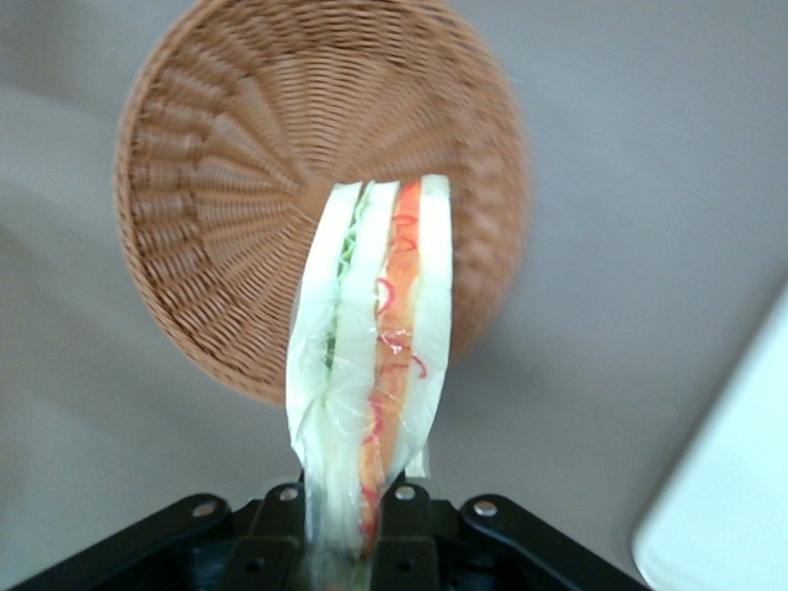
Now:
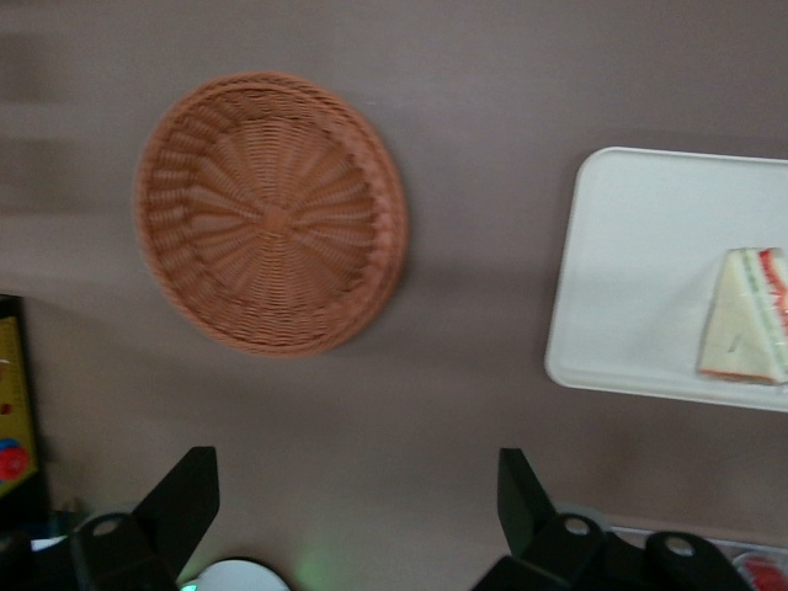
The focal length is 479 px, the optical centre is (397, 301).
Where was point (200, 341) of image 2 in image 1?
[153, 329]
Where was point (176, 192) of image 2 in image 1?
[193, 113]
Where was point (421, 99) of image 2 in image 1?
[592, 97]
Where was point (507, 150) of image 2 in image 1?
[694, 214]
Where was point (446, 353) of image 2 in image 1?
[489, 473]
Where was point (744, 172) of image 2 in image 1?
out of view
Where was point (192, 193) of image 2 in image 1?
[216, 123]
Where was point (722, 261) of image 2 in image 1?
out of view
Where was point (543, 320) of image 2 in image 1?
[652, 478]
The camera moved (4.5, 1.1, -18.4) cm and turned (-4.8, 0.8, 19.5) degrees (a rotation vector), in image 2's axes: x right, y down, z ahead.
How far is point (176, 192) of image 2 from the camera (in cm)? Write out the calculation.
In image 1: (193, 113)
Lens distortion: small
Without the rotation = (193, 113) rotated by (4.8, -0.8, -19.5) degrees = (119, 149)
Shift in x = 119 - 176 = -57 px
Pixels from centre = 119 - 397 = -278 px
Depth = (focal length * move right - pixels from centre * move ahead) / shift = (479 * 4.5 - (-278) * (-18.4)) / (-57) = (2155.5 - 5115.2) / (-57) = -2959.7 / (-57) = 51.9 cm
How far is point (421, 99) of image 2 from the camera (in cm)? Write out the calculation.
In image 1: (592, 97)
Lens distortion: small
Without the rotation = (592, 97) rotated by (4.8, -0.8, -19.5) degrees = (504, -6)
Shift in y = -6 - 99 = -105 px
Pixels from centre = -6 - 301 = -307 px
Depth = (focal length * move down - pixels from centre * move ahead) / shift = (479 * 1.1 - (-307) * (-18.4)) / (-105) = (526.9 - 5648.8) / (-105) = -5121.9 / (-105) = 48.8 cm
